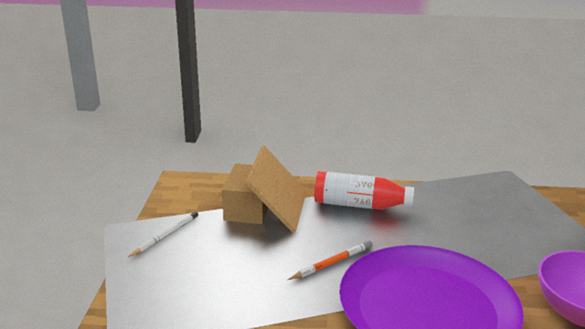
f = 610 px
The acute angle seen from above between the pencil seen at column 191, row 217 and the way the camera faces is 34 degrees.
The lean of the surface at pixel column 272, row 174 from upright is 43 degrees.
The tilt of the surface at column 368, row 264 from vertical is 56 degrees.
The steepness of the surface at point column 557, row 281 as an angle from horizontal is 50 degrees.
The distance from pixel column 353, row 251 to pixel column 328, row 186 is 0.135 m.
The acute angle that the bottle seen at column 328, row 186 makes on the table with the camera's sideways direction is 11 degrees.
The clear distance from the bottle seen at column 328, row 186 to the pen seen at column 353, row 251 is 0.086 m.
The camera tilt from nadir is 63 degrees.
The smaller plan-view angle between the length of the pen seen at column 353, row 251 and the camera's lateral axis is 36 degrees.
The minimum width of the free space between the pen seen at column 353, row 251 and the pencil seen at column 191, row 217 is 0.201 m.
